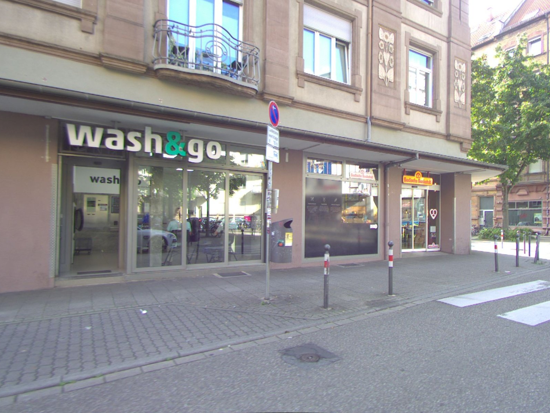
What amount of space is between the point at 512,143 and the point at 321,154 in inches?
862

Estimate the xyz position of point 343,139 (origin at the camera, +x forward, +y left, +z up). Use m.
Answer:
(8.22, -1.68, 1.58)

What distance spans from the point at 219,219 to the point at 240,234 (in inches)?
153

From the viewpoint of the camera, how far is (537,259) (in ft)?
34.7

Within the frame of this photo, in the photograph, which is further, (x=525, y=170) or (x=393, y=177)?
(x=525, y=170)

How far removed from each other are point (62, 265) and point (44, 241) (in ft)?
3.17

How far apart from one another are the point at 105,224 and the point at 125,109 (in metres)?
6.30

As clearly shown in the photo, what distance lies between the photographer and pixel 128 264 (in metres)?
7.05

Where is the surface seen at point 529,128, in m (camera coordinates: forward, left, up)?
(21.79, -16.90, 4.97)

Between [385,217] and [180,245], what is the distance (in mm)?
6228

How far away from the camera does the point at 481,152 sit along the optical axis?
72.7 ft

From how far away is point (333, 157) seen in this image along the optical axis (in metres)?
9.49

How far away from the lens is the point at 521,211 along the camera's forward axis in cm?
3020

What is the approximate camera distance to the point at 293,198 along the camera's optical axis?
29.0ft

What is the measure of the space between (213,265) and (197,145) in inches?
102

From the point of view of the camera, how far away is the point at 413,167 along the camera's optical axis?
39.7 ft

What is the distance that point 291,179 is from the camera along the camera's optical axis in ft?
28.8

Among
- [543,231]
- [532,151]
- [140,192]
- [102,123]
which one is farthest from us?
[543,231]

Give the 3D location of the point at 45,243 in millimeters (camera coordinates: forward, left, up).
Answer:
(6228, 4102, -644)

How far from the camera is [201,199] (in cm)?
1455

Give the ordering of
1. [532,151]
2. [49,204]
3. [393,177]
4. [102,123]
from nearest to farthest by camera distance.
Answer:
[49,204]
[102,123]
[393,177]
[532,151]

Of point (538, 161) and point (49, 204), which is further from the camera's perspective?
point (538, 161)

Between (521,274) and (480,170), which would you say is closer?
(521,274)
